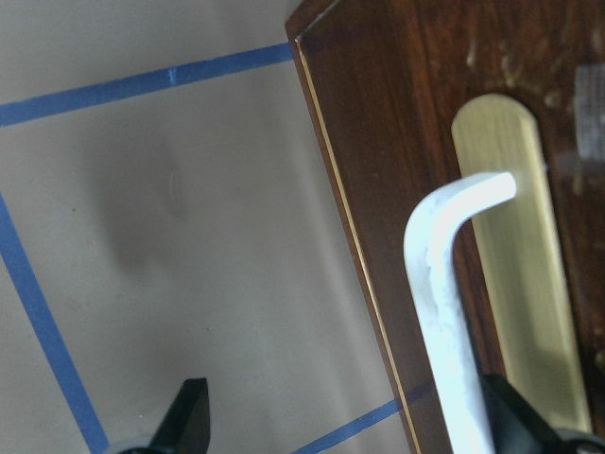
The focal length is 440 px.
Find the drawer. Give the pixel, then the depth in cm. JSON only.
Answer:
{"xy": [387, 190], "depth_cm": 20.2}

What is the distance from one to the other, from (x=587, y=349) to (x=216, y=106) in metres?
0.21

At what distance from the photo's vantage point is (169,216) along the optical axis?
245 mm

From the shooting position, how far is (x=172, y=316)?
0.25 meters

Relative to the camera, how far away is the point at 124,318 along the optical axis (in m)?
0.24

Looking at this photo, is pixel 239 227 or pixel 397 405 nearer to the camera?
pixel 239 227

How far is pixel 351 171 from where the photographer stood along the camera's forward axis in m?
0.23

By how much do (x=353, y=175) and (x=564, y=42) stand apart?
0.14 metres

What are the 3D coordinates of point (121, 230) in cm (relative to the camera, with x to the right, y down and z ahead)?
(-9.9, 0.1, 23.7)

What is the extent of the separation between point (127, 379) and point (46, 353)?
0.143 ft

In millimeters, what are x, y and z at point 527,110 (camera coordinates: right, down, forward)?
(59, -31, 116)

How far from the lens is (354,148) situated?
0.22 metres

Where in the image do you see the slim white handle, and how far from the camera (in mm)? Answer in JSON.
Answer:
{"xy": [444, 311], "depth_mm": 124}

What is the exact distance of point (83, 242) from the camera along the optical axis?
0.760 feet

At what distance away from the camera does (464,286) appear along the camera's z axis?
16.4 centimetres

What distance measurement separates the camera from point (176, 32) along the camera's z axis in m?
0.24

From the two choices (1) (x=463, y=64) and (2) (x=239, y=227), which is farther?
(2) (x=239, y=227)

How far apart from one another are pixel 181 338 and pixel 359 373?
12.1 centimetres

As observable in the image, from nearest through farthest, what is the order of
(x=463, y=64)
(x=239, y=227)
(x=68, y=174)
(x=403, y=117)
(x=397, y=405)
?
(x=463, y=64) < (x=403, y=117) < (x=68, y=174) < (x=239, y=227) < (x=397, y=405)
